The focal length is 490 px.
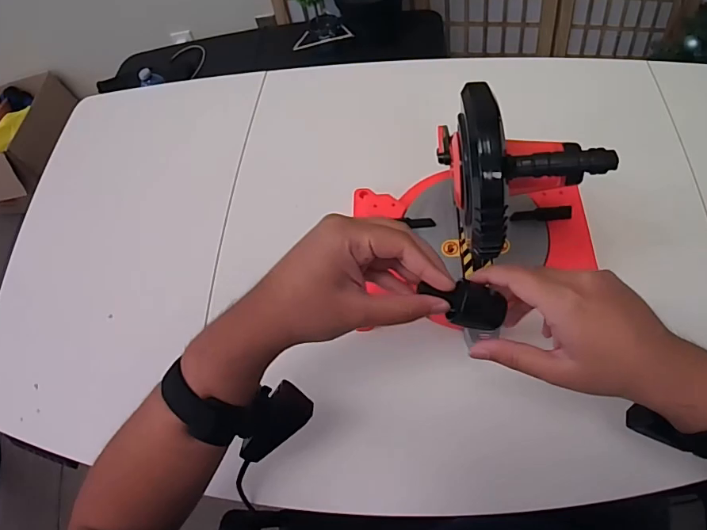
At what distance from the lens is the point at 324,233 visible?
300 mm

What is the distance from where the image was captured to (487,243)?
0.34 metres

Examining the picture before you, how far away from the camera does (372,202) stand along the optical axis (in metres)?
0.52

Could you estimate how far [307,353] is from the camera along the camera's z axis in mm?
474

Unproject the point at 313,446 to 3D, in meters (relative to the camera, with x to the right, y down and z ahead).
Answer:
(-0.042, 0.172, 0.439)

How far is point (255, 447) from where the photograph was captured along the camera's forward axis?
350 mm

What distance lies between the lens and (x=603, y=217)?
48.6cm

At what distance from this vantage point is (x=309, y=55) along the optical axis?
121.0 cm

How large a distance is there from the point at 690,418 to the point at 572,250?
24.2 cm

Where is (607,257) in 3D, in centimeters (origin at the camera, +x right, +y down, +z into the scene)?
(26.8, -0.2, 46.8)

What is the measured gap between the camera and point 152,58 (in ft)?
4.24

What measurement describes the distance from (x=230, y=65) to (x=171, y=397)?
113.5 cm

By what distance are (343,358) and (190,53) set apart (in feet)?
3.75

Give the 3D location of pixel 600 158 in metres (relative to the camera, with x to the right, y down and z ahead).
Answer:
(0.166, -0.069, 0.291)

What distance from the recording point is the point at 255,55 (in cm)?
126.1
